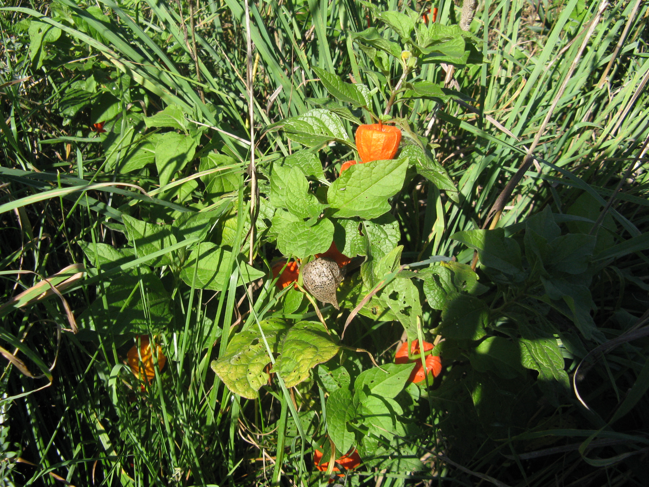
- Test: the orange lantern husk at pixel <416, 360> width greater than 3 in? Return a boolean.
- False
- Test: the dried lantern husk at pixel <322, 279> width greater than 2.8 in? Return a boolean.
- False
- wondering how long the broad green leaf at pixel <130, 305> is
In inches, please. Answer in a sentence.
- Along its longest axis, the broad green leaf at pixel <130, 305> measures 3.3 in.
